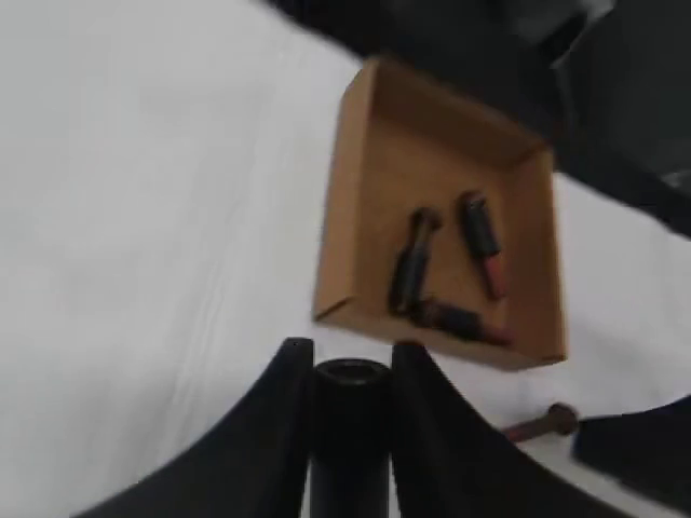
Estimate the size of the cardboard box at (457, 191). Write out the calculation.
True span ≈ 17.1 cm
Opposite edges: (437, 351), (469, 99)
Span in the image = sqrt((469 - 437)^2 + (351 - 99)^2) = 254 px
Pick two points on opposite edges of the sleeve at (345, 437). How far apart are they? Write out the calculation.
True span ≈ 1.5 cm
Opposite edges: (314, 437), (390, 439)
Span in the image = sqrt((390 - 314)^2 + (439 - 437)^2) = 76 px
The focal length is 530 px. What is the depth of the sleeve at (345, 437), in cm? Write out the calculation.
Distance from the camera = focal length * true span / span in the image = 530 * 1.5 / 76 = 10.5 cm
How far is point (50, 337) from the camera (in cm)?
23.3
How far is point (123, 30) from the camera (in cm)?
29.7
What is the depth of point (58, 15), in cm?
28.1
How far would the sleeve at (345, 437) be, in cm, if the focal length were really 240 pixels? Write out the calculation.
Distance from the camera = focal length * true span / span in the image = 240 * 1.5 / 76 = 4.7 cm
